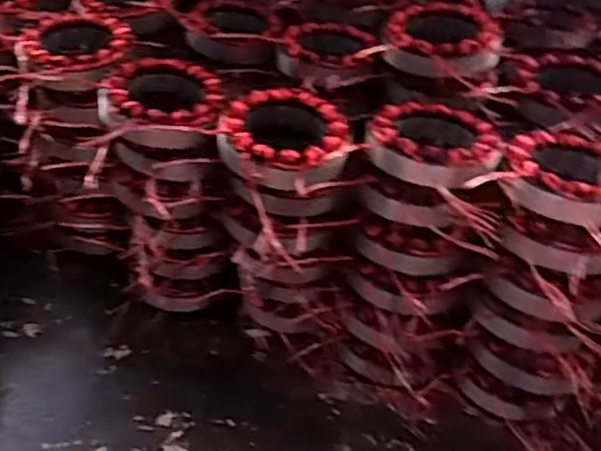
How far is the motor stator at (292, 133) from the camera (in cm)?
44.3
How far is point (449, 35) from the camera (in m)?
0.49
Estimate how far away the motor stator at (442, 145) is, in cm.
44.5
